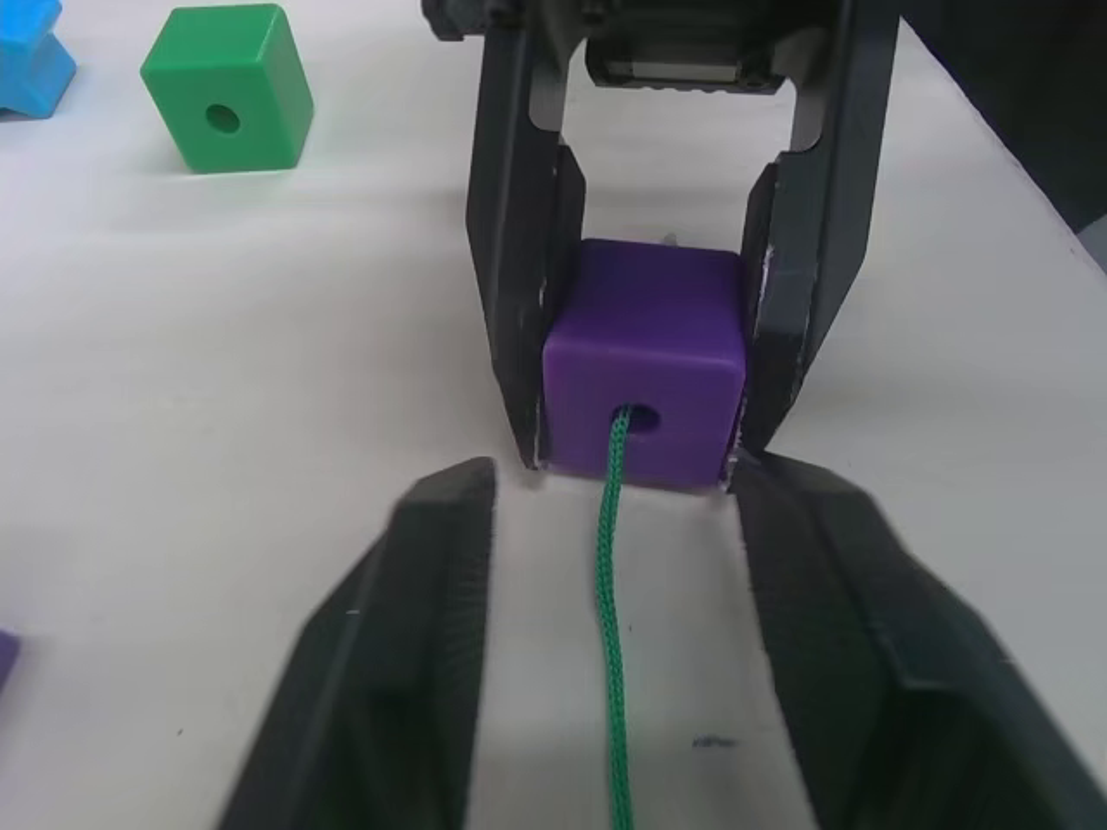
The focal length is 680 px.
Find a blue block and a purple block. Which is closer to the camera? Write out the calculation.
Blue block: pixel (37, 64), depth ≈ 19.6 cm
Purple block: pixel (647, 329), depth ≈ 10.3 cm
Compare the depths: 10.3 < 19.6
Closer to the camera: purple block
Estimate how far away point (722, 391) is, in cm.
9.9
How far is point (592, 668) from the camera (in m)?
0.10
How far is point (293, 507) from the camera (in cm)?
12.1
